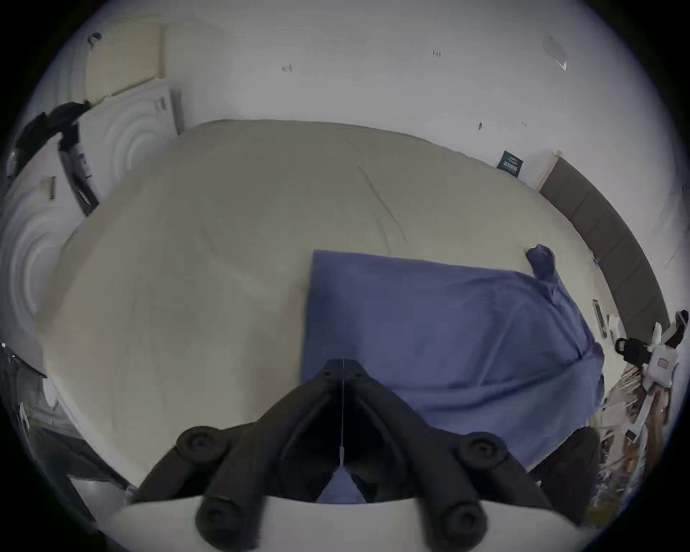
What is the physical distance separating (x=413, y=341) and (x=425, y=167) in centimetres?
53.1

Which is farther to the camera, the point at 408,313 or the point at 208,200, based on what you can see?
the point at 208,200

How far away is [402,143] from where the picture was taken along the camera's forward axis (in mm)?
660

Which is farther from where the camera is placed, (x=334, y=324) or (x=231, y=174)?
(x=231, y=174)

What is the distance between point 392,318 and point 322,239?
0.141 metres

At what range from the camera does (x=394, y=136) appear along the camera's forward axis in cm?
72.5

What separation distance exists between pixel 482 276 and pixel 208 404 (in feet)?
1.274

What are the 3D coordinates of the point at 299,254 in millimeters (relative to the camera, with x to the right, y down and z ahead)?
(-59, -28, 254)

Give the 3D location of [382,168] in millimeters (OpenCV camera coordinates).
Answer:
(91, -264, 448)

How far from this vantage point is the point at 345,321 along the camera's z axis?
0.206 m

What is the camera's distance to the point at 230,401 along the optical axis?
148 millimetres

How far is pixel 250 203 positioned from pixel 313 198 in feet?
0.356

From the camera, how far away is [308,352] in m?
0.188

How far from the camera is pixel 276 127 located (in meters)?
0.628

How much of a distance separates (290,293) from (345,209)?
0.568 ft

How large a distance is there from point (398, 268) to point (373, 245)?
0.173ft

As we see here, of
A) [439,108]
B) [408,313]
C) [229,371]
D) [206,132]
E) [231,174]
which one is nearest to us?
[229,371]

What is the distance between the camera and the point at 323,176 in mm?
379

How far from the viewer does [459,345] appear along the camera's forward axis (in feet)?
0.661

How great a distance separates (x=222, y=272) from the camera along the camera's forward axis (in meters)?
0.223

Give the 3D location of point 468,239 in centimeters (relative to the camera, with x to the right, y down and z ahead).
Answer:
(23.0, -6.9, 33.2)

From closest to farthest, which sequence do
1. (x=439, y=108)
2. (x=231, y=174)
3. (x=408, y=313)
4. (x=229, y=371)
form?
(x=229, y=371) → (x=408, y=313) → (x=231, y=174) → (x=439, y=108)

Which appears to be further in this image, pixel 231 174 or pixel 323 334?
pixel 231 174
